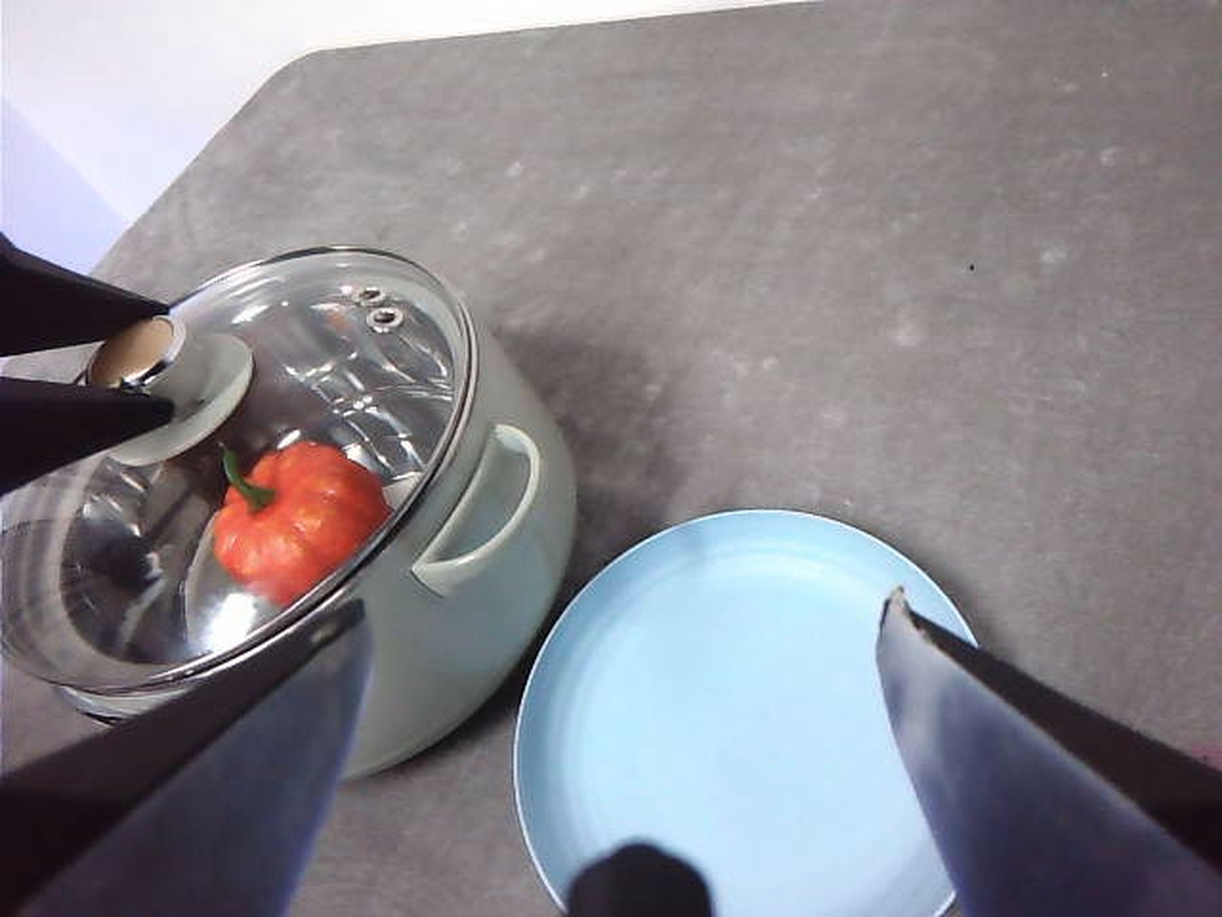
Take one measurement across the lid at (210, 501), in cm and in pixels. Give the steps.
Real size ≈ 23.0 cm
Edge pixels: (53, 680), (417, 266)
Size in the image = √((417 - 53)² + (680 - 266)²) = 551 px
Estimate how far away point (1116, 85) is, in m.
0.53
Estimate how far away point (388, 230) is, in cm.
70.7
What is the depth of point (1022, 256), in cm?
47.4
